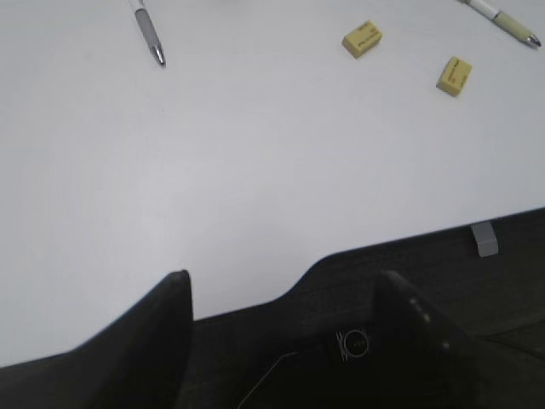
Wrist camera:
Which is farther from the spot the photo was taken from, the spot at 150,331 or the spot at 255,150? The spot at 255,150
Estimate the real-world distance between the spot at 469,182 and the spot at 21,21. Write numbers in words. Sixteen inches
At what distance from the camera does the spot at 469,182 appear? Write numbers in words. Fourteen inches
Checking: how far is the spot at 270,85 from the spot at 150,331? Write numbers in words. Twelve inches
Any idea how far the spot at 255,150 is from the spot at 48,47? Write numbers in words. Eight inches
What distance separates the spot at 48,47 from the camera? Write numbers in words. Fourteen inches
